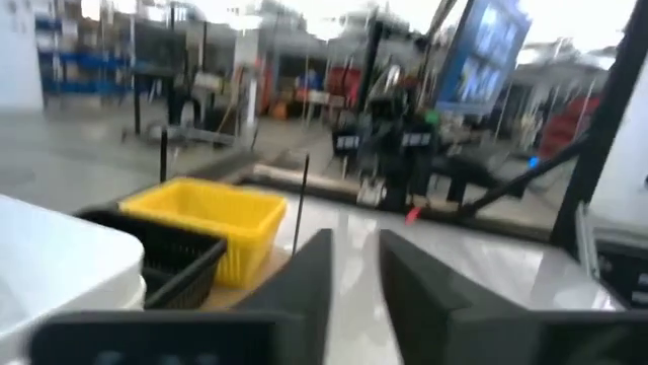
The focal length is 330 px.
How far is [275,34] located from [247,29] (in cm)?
31.1

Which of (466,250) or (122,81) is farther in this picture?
(122,81)

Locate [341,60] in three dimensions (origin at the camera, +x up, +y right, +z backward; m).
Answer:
(1.375, 0.163, -3.591)

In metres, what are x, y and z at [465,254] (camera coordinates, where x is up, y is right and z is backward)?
(-0.129, 0.259, -0.611)

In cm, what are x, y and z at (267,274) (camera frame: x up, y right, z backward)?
(-11.3, -7.5, -41.8)

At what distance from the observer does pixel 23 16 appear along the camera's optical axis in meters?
3.41

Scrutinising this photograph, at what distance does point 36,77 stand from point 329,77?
3273mm

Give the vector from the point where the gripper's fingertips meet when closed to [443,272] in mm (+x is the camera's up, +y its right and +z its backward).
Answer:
(0, 16, 35)

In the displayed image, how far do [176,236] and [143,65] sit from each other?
3.90 meters

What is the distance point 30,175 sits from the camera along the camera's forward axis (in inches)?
85.94

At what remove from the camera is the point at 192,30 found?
354.5 cm

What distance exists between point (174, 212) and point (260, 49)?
3.59 metres

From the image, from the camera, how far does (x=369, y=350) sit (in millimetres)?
392

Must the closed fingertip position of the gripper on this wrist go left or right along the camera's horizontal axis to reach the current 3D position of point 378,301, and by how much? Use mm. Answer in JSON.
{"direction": "right", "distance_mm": 64}

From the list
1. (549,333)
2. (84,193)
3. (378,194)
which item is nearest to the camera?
(549,333)

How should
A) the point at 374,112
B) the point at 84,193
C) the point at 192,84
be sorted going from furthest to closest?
the point at 192,84
the point at 84,193
the point at 374,112

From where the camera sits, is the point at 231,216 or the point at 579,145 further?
the point at 579,145

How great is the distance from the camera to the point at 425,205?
771mm

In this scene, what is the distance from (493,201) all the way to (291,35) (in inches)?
134.84

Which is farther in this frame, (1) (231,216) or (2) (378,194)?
(2) (378,194)

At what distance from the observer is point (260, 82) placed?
3767 millimetres

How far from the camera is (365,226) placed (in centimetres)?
70.3

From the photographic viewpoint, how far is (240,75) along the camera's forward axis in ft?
11.98

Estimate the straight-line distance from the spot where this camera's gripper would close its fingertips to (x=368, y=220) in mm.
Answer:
632

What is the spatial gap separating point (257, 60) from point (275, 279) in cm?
394.9

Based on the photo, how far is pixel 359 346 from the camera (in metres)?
0.40

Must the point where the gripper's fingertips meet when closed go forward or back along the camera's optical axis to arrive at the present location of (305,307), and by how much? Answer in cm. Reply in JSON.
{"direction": "back", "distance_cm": 5.1}
